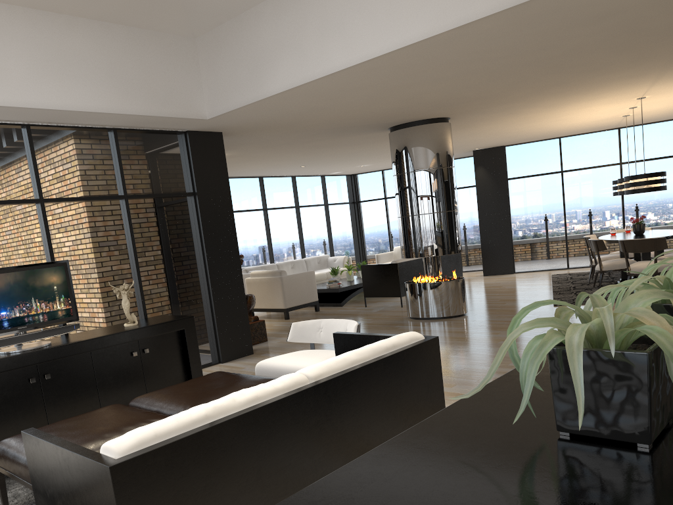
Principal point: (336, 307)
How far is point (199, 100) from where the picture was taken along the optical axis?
6.08 metres

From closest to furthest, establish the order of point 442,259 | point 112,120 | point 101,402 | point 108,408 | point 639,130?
point 108,408
point 101,402
point 112,120
point 442,259
point 639,130

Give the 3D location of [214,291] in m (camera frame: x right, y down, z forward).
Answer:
(-1.45, -0.20, 6.89)

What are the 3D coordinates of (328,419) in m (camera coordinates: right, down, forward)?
(-0.04, 0.52, 2.71)

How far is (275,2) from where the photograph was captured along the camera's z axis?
5.21 metres

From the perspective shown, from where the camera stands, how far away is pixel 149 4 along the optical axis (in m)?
5.29

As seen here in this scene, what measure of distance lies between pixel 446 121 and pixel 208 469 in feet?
22.2

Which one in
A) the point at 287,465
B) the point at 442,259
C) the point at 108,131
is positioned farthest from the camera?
the point at 442,259

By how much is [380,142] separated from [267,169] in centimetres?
281

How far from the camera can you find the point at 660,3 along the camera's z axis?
13.5ft

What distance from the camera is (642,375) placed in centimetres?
83

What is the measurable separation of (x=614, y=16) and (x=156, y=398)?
430 cm

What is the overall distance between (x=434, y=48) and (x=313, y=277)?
6082 millimetres

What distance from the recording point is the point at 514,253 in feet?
41.5

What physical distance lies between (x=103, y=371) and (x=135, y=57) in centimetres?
299

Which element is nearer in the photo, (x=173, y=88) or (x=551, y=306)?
(x=173, y=88)

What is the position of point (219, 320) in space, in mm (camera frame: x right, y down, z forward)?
(-1403, 149, 6940)

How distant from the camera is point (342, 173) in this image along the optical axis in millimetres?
14294

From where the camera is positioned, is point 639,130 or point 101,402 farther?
point 639,130

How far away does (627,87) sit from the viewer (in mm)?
7224

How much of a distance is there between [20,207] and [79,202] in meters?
0.56

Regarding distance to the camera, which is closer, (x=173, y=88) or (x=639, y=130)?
(x=173, y=88)

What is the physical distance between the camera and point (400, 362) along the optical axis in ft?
10.3
